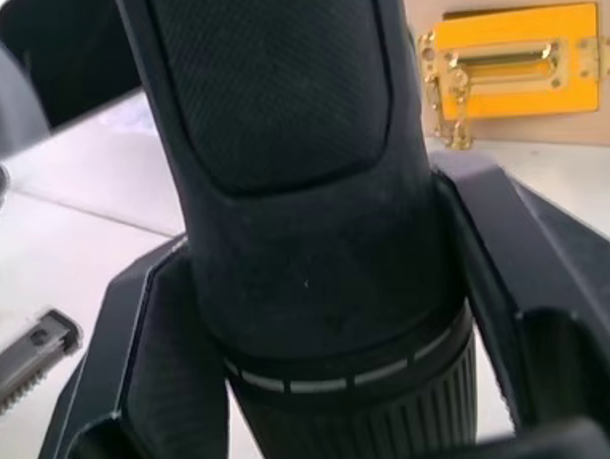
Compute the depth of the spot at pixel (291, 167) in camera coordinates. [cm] 6.8 centimeters.
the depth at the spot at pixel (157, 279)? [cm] 8.0 centimeters.
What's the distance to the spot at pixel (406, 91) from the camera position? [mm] 70 millimeters.
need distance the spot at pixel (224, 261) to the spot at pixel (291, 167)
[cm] 1.5 centimeters.
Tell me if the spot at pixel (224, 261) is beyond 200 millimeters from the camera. No.
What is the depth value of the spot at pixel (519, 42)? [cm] 39.1 centimeters.
